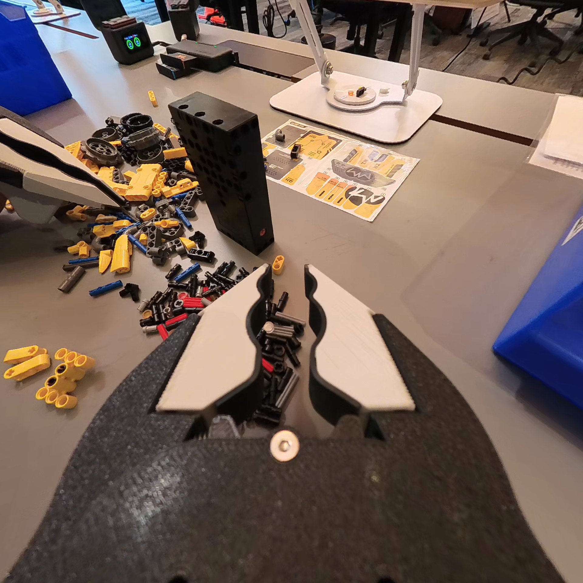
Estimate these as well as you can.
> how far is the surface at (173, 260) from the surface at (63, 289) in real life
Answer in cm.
Roughly 8.7 cm.
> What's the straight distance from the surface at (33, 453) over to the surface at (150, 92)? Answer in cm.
Roughly 50.2 cm.
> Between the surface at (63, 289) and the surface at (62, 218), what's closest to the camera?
The surface at (63, 289).
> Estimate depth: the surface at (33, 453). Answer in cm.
Roughly 14.5 cm.
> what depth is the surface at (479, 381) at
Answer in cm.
Roughly 15.8 cm.
